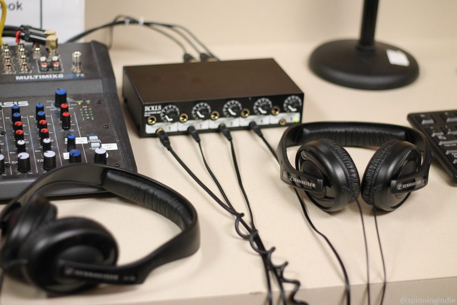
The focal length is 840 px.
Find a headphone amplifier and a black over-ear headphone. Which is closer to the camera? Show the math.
Headphone amplifier: at (210, 95), depth ~ 99.5 cm
Black over-ear headphone: at (342, 171), depth ~ 83.3 cm
Depths: 83.3 < 99.5
Closer: black over-ear headphone
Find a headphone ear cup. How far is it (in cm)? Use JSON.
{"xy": [66, 249], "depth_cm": 71.5}
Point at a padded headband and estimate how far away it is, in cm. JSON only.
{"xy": [347, 139], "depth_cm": 98.7}
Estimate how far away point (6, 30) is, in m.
1.041
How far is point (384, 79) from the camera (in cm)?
114.2
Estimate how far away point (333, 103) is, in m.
1.108
